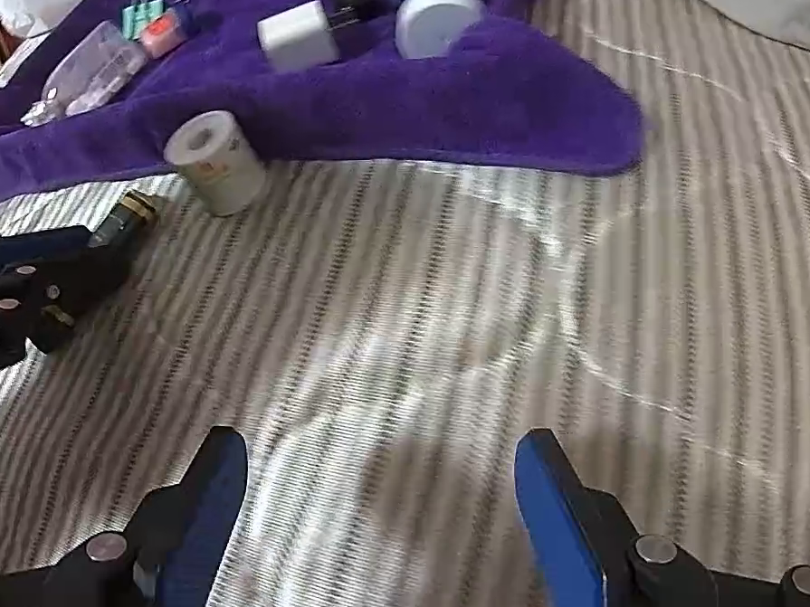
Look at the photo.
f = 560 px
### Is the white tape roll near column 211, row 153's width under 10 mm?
no

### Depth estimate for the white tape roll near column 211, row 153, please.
7 in

